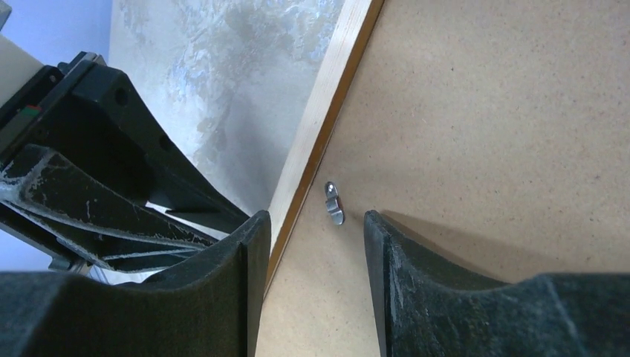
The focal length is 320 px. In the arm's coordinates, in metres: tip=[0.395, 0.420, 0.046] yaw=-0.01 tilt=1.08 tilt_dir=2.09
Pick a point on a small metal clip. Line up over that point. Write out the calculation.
Small metal clip: at (333, 204)
Spot straight below the gripper: (347, 212)
Gap right in the image ≈ -0.008 m
Gap up in the image ≈ 0.004 m
Image right, in the arm's axes = (cos(yaw), sin(yaw)) = (cos(-0.01), sin(-0.01)) = (1.000, -0.010)
Image up, in the arm's axes = (-sin(yaw), cos(yaw)) = (0.010, 1.000)
Move = gap right × image right + gap up × image up = -0.008 × (1.000, -0.010) + 0.004 × (0.010, 1.000) = (-0.008, 0.004) m
Goal = tip + move = (0.395, 0.420) + (-0.008, 0.004) = (0.387, 0.424) m
Distance to move = √((-0.008)² + 0.004²) = 0.009 m
Lined up before the move (within 0.02 m)? 0.009 < 0.02, so yes
